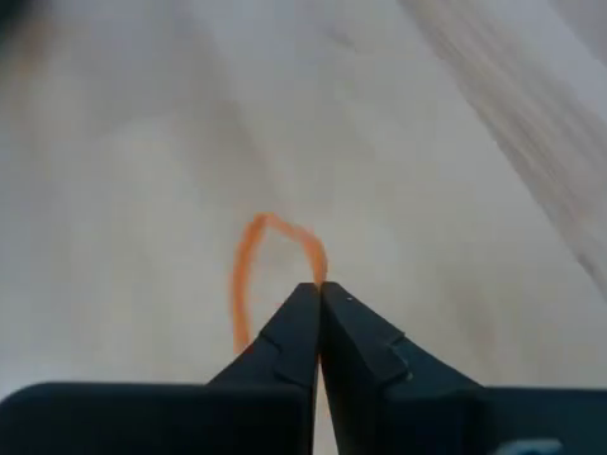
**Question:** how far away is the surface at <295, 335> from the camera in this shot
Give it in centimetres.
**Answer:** about 7.4 cm

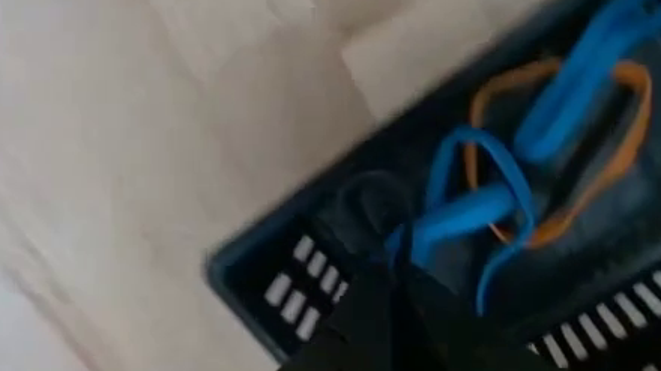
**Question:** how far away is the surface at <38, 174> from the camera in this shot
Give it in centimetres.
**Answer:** about 18.3 cm

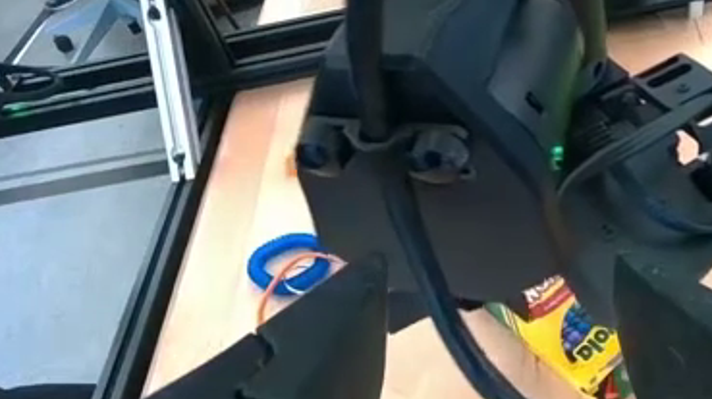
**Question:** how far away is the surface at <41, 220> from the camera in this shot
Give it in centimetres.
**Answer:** about 197.6 cm

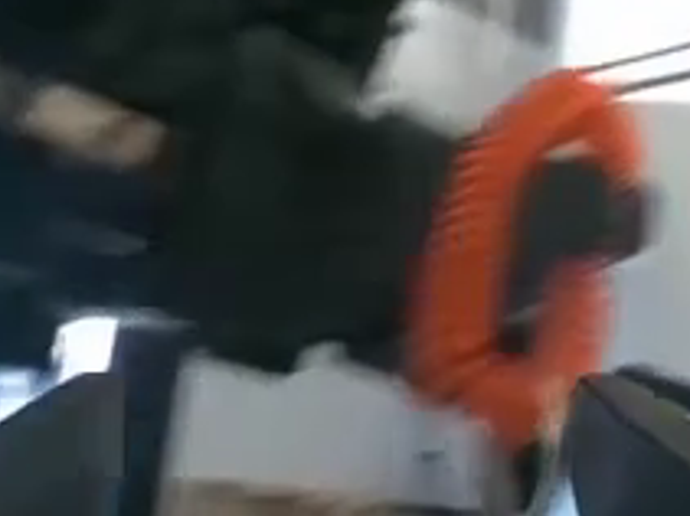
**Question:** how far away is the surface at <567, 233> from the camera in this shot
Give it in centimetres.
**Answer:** about 18.3 cm

